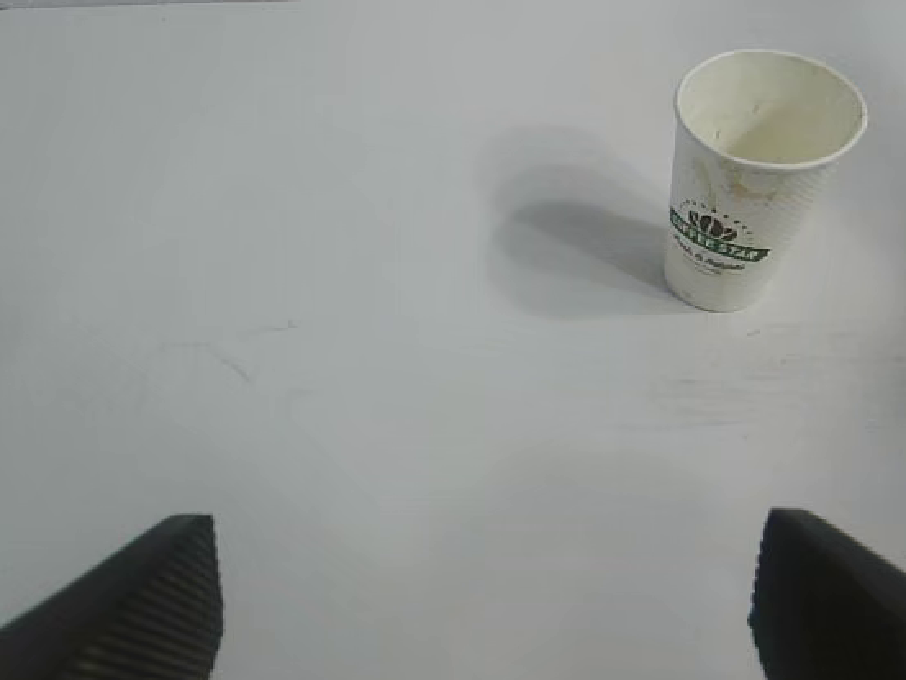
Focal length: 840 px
In camera coordinates, the cup at (x=754, y=182) has a depth of 38 centimetres.
Taking its longest dimension, the cup at (x=754, y=182) measures about 13 centimetres.
The direct distance between the table at (x=371, y=379) and the cup at (x=754, y=182) works out to 21 centimetres.
From where the picture was taken, the table at (x=371, y=379) is about 44 centimetres away.
The width of the cup at (x=754, y=182) is 8 centimetres.
